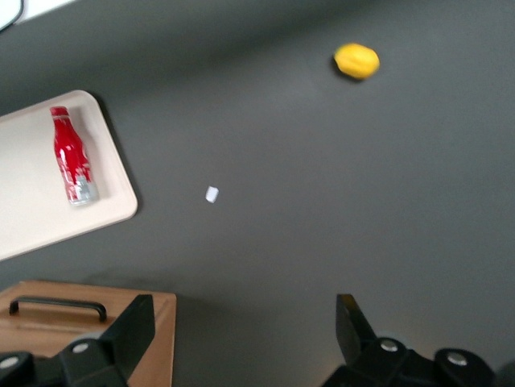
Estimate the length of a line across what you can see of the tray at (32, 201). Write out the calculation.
Physical size ≈ 27.4 cm
Opposite edges: (28, 108), (71, 237)
Size in the image = √((71 - 28)² + (237 - 108)²) = 136 px
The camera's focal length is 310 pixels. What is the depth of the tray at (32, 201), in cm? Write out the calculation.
Depth = focal length · physical size / size in the image = 310 · 27.4 / 136 = 62.5 cm
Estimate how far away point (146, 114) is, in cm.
62.1
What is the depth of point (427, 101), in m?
0.614
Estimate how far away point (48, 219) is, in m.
0.648
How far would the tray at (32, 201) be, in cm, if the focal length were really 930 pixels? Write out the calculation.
Depth = focal length · physical size / size in the image = 930 · 27.4 / 136 = 187.4 cm
